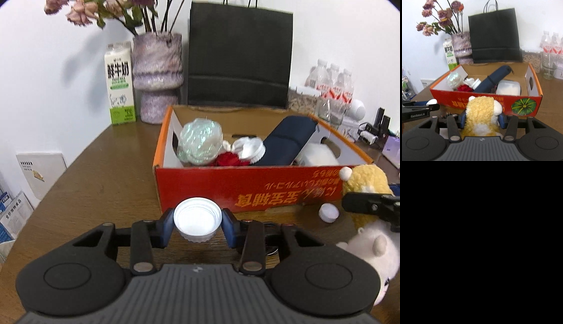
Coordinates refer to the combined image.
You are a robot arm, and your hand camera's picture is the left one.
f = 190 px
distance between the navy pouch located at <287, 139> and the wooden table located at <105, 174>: 0.304 meters.
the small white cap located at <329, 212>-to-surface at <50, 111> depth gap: 0.363 meters.
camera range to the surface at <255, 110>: 0.385 meters.
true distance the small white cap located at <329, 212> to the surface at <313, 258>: 0.205 meters.
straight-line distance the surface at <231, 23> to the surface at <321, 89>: 0.337 meters.
